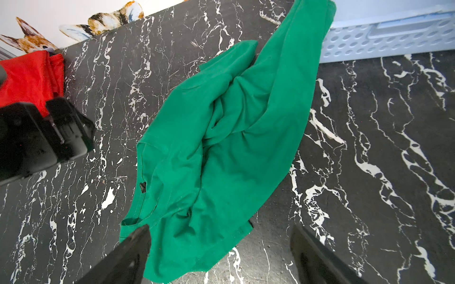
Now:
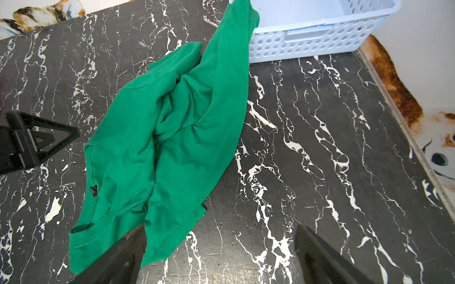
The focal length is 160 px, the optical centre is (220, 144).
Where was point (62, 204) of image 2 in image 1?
[116, 195]
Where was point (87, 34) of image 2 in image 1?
[145, 35]
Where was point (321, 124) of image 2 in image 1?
[412, 144]
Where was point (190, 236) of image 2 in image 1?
[233, 253]
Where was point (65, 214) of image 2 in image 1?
[117, 204]
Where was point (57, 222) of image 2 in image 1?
[111, 211]
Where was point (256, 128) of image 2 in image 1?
[318, 142]
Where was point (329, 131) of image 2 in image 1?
[426, 155]
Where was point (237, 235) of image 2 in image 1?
[287, 263]
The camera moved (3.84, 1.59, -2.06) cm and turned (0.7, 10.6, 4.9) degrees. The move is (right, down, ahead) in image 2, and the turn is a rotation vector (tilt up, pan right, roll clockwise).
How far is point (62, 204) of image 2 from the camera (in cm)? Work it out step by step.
Same point in image 1: (116, 195)
Lens distortion: small
With the camera's turn undone = (116, 195) rotated by (-0.7, -10.6, -4.9) degrees = (73, 217)
Disparity in y = 217 − 204 = 13 px
Pixels from centre = 217 − 144 = 73 px
Depth = (focal length × move down − pixels from centre × move ahead) ÷ disparity = (160 × 1.59 − 73 × (-2.06)) ÷ 13 = (254.4 − (-150.38)) ÷ 13 = 404.78 ÷ 13 = 31.1 cm
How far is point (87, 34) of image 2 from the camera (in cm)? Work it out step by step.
Same point in image 1: (145, 35)
Lens distortion: small, but non-square pixels can throw off triangulation
Estimated depth ≈ 42.4 cm
